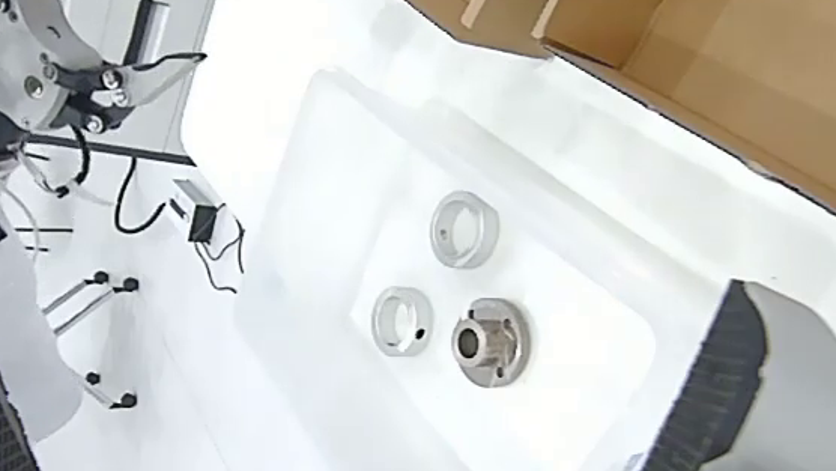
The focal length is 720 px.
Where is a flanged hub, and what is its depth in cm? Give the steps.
Location: (492, 336)
Edges: (490, 298), (490, 387)
Apparent size = 387 - 298 = 89 px
Physical size ≈ 5.5 cm
Distance from the camera = focal length * physical size / apparent size = 720 * 5.5 / 89 = 44.5 cm
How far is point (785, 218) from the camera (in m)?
0.318
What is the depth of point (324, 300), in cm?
56.3
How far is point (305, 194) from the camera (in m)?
0.492
